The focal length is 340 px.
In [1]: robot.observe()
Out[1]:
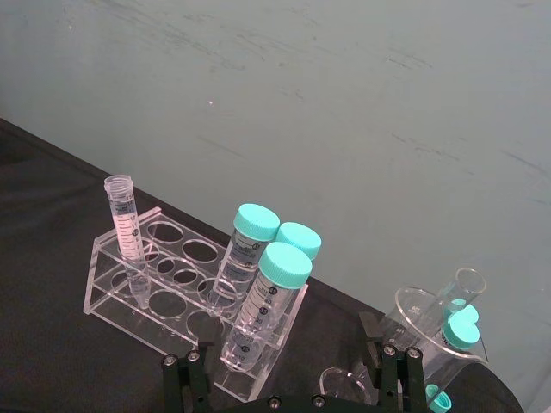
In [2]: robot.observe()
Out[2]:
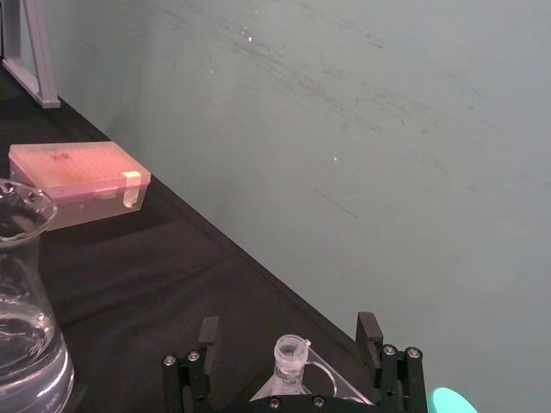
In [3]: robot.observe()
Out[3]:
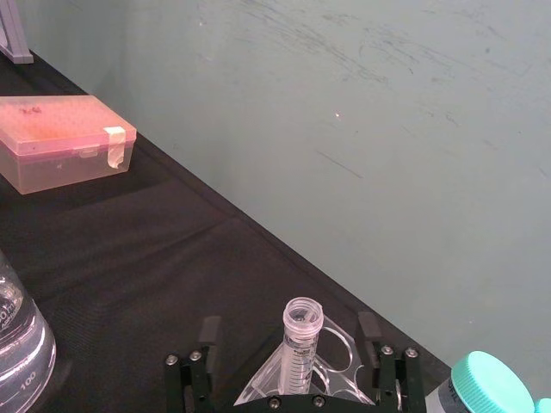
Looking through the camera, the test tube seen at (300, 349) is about 0.15 m away.
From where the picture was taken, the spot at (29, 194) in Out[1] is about 0.38 m away.
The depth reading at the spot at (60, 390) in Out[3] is 0.21 m.
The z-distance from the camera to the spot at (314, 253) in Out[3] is 0.79 m.
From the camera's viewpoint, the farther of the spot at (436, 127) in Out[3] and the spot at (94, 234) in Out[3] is the spot at (436, 127) in Out[3].
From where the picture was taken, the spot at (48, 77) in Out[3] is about 0.48 m away.
